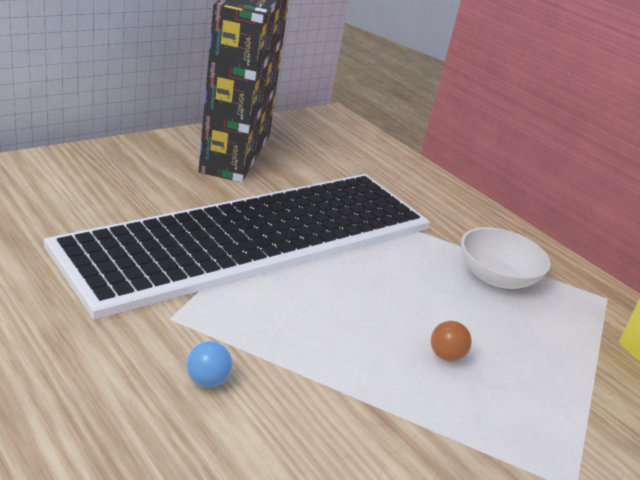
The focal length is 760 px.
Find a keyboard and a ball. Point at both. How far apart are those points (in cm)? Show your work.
Keyboard: at (226, 242), depth ~ 82.4 cm
Ball: at (451, 341), depth ~ 71.8 cm
Difference in the image plane ~ 24.4 cm
Depth difference = 82.4 - 71.8 = 10.6 cm
Total distance = sqrt(difference in the image plane**2 + depth difference**2) = sqrt(24.4**2 + 10.6**2) = 26.6 cm
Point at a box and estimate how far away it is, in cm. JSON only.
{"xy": [240, 84], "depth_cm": 90.9}
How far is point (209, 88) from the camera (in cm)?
91.8
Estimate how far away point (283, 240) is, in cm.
84.7
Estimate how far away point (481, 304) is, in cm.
83.4
